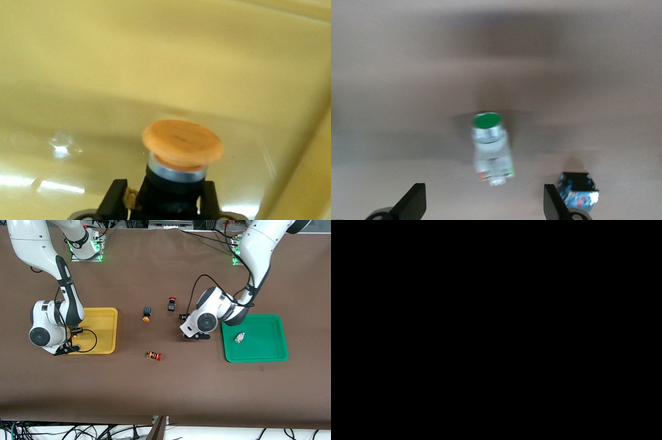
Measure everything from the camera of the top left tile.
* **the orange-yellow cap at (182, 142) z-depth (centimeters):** 14
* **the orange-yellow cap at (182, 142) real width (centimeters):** 4
